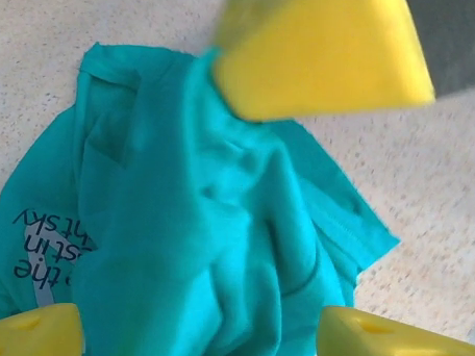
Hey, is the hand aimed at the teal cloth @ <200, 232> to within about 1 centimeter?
no
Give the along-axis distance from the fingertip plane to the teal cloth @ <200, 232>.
0.2 inches
